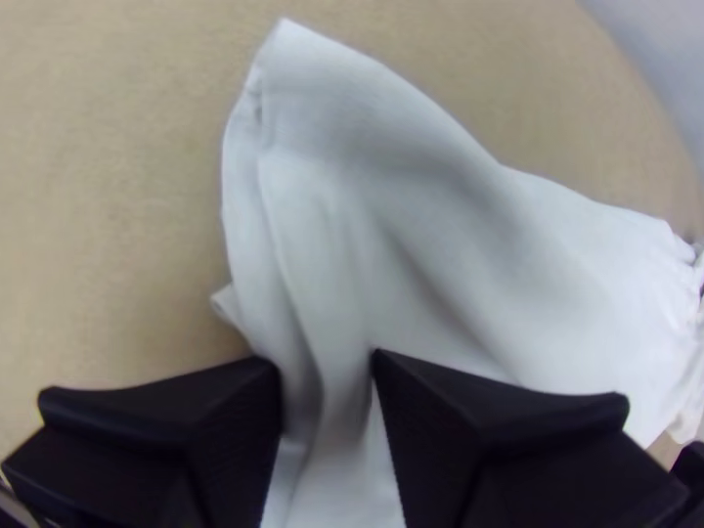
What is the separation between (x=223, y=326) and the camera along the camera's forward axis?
0.096 m

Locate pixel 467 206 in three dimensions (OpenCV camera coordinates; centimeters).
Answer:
(4.1, -2.0, 11.3)

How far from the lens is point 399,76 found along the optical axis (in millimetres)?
108

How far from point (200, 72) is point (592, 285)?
18.8cm

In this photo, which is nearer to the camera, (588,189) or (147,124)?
(147,124)

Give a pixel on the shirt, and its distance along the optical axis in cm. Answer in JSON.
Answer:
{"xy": [473, 254], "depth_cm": 11.4}

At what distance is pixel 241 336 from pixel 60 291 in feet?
0.209

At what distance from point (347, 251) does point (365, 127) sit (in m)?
0.040

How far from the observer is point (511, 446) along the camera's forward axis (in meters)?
0.037

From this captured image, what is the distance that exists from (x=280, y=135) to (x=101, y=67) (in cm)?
7.1

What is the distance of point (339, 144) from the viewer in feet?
0.327

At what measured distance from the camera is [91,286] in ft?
0.267

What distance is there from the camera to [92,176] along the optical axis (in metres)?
0.079

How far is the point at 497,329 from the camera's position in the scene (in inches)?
4.67

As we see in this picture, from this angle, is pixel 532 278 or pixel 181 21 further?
pixel 532 278

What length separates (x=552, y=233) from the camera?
0.127 m

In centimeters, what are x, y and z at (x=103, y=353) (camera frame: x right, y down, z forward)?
(-7.9, 2.8, 8.3)

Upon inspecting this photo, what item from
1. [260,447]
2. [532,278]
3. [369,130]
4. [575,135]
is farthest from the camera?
[575,135]
